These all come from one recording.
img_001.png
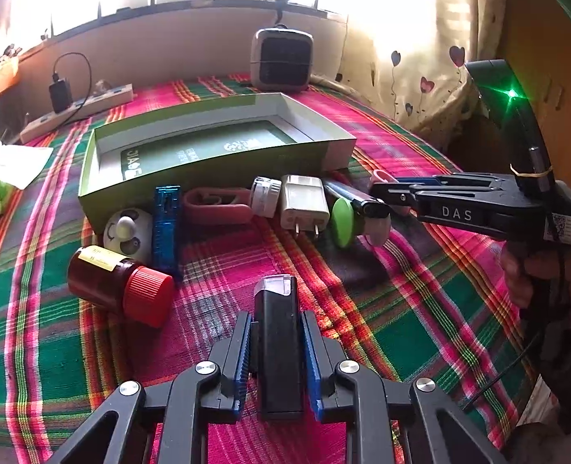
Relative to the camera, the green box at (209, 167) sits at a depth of 17.0 centimetres.
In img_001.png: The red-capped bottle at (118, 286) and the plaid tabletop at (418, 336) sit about 17.0 centimetres from each other.
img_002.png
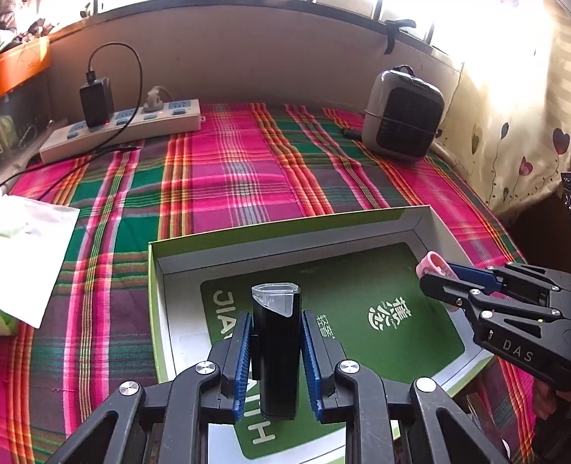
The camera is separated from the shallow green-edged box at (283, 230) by 17.4 centimetres.
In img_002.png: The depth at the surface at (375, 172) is 31.7 centimetres.
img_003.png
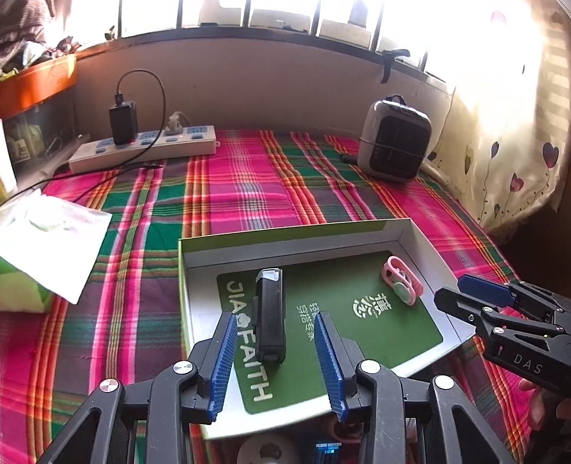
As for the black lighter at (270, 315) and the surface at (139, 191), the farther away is the surface at (139, 191).
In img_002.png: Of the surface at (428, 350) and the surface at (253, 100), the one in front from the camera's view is the surface at (428, 350).
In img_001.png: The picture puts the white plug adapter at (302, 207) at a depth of 16.9 centimetres.
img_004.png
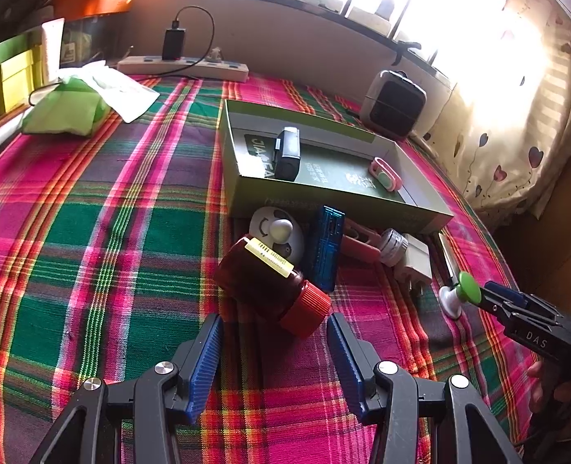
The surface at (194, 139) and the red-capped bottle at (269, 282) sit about 18.3 centimetres from each other.
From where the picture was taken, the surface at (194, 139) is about 23.0 centimetres away.
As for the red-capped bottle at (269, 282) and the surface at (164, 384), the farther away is the red-capped bottle at (269, 282).
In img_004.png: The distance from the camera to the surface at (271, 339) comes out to 12.6 centimetres.
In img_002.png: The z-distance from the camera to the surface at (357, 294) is 18.0 centimetres.
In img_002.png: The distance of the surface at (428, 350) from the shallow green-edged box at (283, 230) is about 14.3 centimetres.
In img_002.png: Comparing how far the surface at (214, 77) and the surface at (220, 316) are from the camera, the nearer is the surface at (220, 316).
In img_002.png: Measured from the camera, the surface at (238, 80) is 42.2 centimetres away.
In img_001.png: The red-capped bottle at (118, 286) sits 9.8 centimetres from the camera.
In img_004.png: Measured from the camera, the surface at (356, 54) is 51.9 centimetres away.
